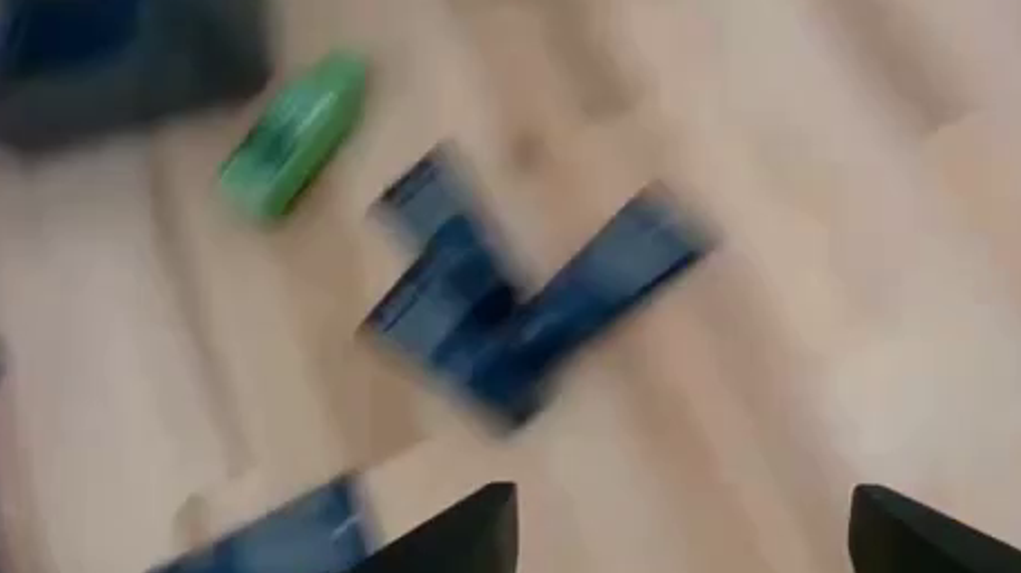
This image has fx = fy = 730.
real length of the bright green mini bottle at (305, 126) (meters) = 0.100
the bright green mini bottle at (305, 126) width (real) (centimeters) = 4.0
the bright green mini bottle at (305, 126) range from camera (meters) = 0.374
